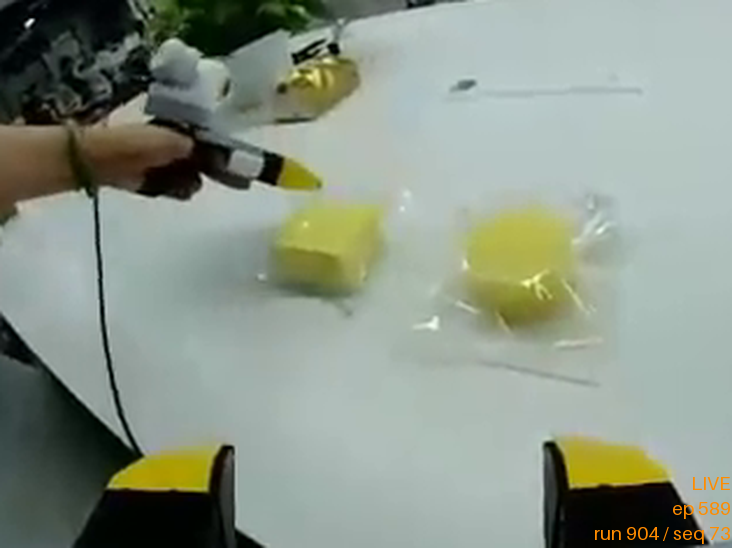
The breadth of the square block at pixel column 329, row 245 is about 92 millimeters.
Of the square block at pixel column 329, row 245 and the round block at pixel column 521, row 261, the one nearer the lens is the round block.
